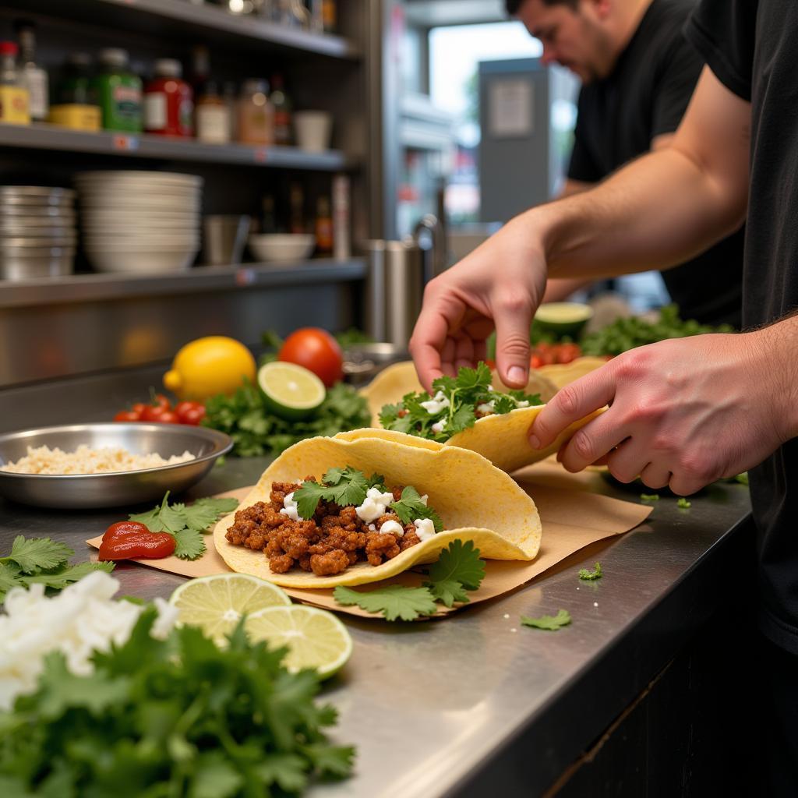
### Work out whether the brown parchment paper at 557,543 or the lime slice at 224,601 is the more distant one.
the brown parchment paper

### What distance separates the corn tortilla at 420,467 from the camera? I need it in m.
0.683 m

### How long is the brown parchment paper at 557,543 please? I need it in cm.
28.4 cm

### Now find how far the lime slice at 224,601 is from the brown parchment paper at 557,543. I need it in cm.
18.4 cm

